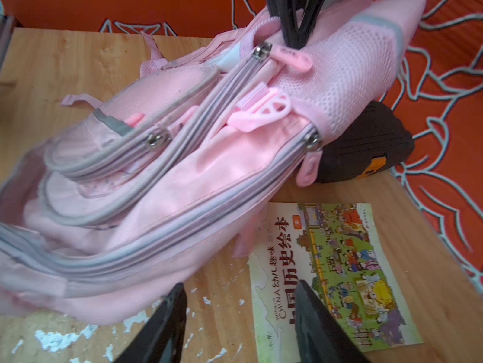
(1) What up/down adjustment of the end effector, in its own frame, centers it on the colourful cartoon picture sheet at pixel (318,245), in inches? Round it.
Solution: Move the gripper 6 inches down.
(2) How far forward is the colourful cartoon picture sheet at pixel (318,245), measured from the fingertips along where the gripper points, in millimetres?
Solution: 178 millimetres forward.
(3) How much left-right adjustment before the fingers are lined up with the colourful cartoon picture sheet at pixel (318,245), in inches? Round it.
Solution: Around 5 inches right.
